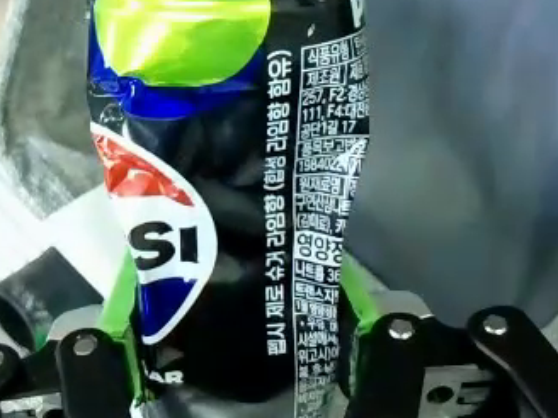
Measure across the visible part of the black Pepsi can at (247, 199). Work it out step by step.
Actual span ≈ 4.1 cm
Edges: (110, 201), (350, 198)
Span in the image = √((350 − 110)² + (201 − 198)²) = 240 px
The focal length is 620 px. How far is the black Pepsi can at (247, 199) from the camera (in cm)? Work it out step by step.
Depth = focal length × actual span / span in the image = 620 × 4.1 / 240 = 10.6 cm
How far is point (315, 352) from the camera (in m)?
0.12
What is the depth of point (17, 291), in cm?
52.1
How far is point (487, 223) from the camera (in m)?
0.25
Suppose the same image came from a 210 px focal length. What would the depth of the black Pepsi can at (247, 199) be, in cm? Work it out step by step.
Depth = focal length × actual span / span in the image = 210 × 4.1 / 240 = 3.6 cm
